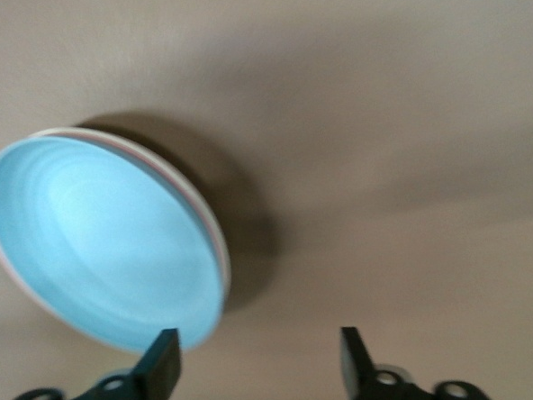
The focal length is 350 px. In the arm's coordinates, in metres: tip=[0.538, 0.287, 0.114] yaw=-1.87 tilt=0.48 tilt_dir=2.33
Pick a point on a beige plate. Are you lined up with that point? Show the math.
Beige plate: at (202, 205)
Going straight down, the gripper lands at: (302, 223)
Offset right in the image ~ -0.068 m
Offset up in the image ~ 0.016 m
Image right, in the arm's axes = (cos(yaw), sin(yaw)) = (cos(-1.87), sin(-1.87)) = (-0.295, -0.956)
Image up, in the arm's axes = (-sin(yaw), cos(yaw)) = (0.956, -0.295)
Move = offset right * image right + offset up * image up = -0.068 * (-0.295, -0.956) + 0.016 * (0.956, -0.295) = (0.035, 0.060) m
Goal = tip + move = (0.538, 0.287) + (0.035, 0.060) = (0.573, 0.347) m
Length of the move = sqrt(0.035**2 + 0.060**2) = 0.069 m
Lined up (within 0.02 m)? 0.069 >= 0.02, so no
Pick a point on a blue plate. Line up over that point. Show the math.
Blue plate: at (102, 246)
Going straight down, the gripper lands at: (302, 223)
Offset right in the image ~ -0.163 m
Offset up in the image ~ -0.034 m
Image right, in the arm's axes = (cos(yaw), sin(yaw)) = (cos(-1.87), sin(-1.87)) = (-0.295, -0.956)
Image up, in the arm's axes = (-sin(yaw), cos(yaw)) = (0.956, -0.295)
Move = offset right * image right + offset up * image up = -0.163 * (-0.295, -0.956) + (-0.034) * (0.956, -0.295) = (0.016, 0.166) m
Goal = tip + move = (0.538, 0.287) + (0.016, 0.166) = (0.554, 0.453) m
Length of the move = sqrt(0.016**2 + 0.166**2) = 0.167 m
Lined up to begin with (within 0.02 m)? 0.167 >= 0.02, so no
